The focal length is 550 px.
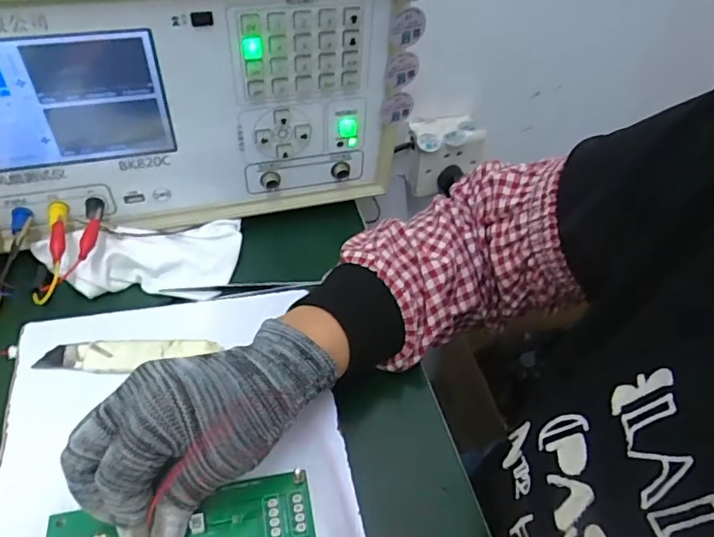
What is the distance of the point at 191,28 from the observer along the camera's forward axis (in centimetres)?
34.3

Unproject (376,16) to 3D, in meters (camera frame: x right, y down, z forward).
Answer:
(0.013, -0.169, 0.368)

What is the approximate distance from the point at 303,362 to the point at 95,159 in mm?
221

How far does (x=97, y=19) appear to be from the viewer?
1.063ft

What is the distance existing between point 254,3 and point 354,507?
1.007ft

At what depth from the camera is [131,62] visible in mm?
350

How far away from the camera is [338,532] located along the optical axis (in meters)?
0.294

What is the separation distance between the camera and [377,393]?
0.409m

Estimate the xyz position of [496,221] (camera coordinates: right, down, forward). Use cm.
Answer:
(9.5, -3.2, 37.2)

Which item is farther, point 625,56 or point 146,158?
point 625,56

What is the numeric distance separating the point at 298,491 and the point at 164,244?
0.217 meters

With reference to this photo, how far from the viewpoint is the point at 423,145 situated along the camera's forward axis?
63.7 centimetres

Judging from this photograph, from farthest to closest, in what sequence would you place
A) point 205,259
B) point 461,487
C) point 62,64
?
point 205,259 > point 461,487 > point 62,64

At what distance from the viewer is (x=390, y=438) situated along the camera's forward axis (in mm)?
398

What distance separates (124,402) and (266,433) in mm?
70

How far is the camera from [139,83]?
0.361 metres

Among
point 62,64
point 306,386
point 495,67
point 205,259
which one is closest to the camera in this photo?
point 306,386

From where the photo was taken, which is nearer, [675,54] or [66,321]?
[66,321]

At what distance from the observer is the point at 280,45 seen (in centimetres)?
36.3

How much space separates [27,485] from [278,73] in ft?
0.964

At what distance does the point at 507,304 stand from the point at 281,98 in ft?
0.716

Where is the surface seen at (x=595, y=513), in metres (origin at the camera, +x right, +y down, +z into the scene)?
(0.103, 0.106, 0.237)

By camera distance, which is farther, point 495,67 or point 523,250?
point 495,67
